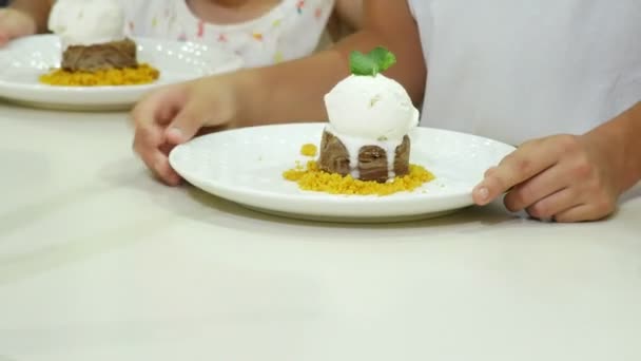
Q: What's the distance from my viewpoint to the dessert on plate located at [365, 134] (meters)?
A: 1.013 m
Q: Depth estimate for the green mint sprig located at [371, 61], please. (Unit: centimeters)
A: 100.7 cm
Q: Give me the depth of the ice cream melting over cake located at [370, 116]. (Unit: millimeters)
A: 1003 mm
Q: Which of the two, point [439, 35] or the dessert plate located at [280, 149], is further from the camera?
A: Point [439, 35]
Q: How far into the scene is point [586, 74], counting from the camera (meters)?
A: 1.216 m
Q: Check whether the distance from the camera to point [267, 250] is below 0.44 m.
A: No
